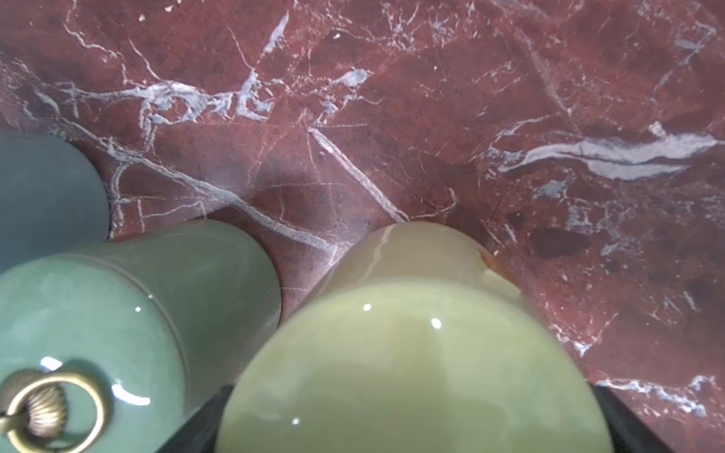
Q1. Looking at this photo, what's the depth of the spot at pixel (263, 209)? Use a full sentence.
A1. From the look of it, the spot at pixel (263, 209) is 21.1 centimetres from the camera.

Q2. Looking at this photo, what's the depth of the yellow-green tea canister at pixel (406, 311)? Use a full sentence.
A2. From the look of it, the yellow-green tea canister at pixel (406, 311) is 7.1 centimetres from the camera.

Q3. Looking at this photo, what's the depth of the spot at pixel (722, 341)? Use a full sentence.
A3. From the look of it, the spot at pixel (722, 341) is 17.7 centimetres from the camera.

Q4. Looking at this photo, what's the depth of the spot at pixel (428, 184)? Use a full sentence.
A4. From the look of it, the spot at pixel (428, 184) is 19.3 centimetres from the camera.

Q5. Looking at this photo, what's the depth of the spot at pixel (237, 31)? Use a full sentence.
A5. From the look of it, the spot at pixel (237, 31) is 19.9 centimetres from the camera.

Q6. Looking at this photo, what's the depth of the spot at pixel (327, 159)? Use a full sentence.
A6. From the look of it, the spot at pixel (327, 159) is 20.0 centimetres from the camera.

